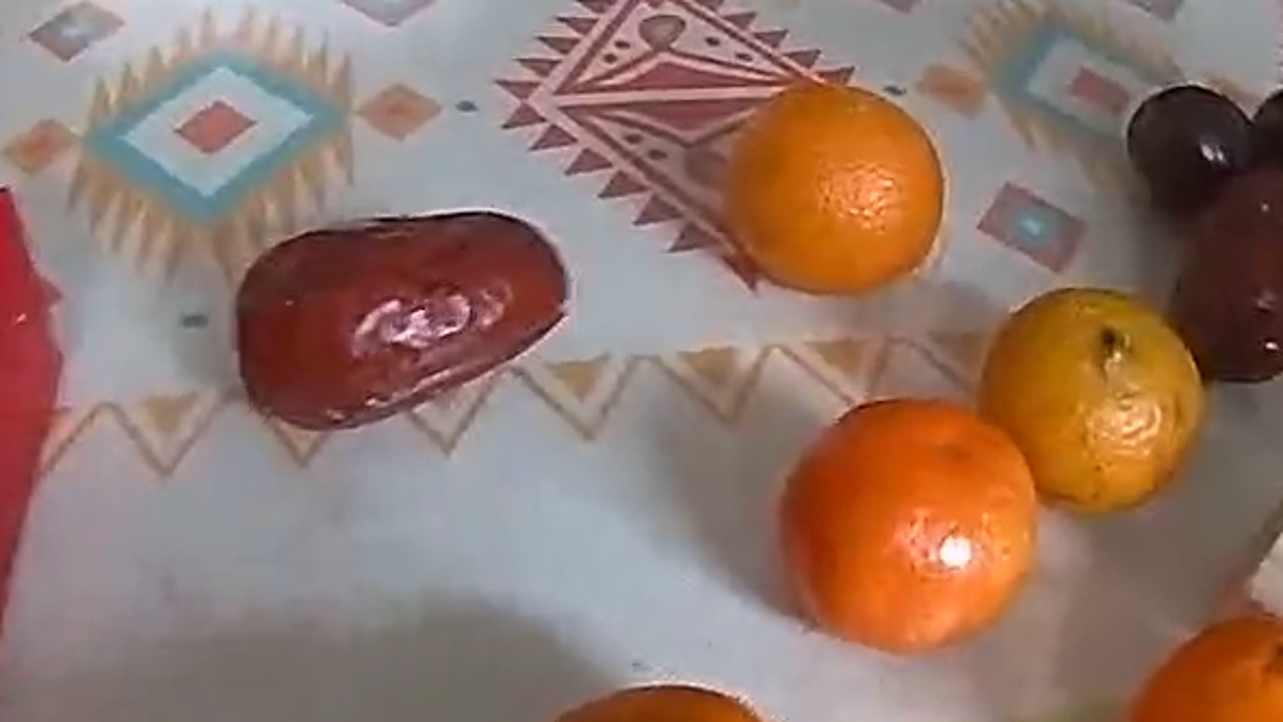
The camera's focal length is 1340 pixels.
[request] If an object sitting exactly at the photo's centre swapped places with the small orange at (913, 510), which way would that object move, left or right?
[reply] Right
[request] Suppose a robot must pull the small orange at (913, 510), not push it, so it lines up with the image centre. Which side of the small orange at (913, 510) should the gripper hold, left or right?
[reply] Left
